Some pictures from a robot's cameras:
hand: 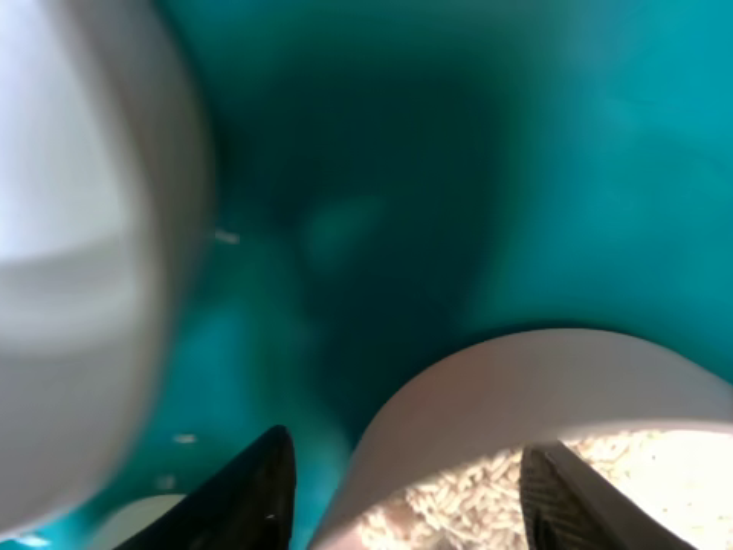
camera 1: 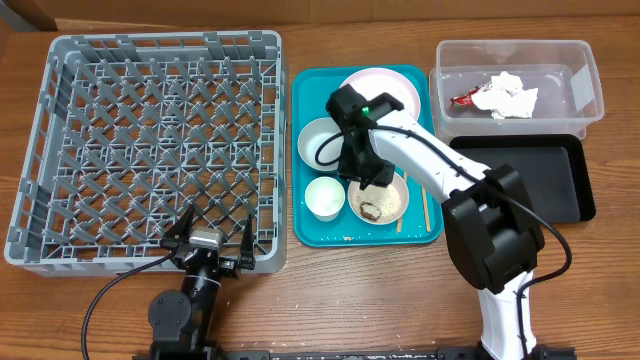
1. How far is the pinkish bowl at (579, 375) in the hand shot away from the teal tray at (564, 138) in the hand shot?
47mm.
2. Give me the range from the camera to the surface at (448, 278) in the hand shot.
112mm.
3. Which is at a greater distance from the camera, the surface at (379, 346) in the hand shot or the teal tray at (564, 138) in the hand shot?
The surface at (379, 346) in the hand shot.
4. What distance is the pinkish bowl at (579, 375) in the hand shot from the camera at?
89mm.
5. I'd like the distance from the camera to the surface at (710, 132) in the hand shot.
94mm.
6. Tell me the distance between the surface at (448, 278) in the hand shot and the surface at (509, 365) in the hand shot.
25mm.
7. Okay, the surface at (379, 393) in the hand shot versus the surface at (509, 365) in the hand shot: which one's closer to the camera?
The surface at (509, 365) in the hand shot.
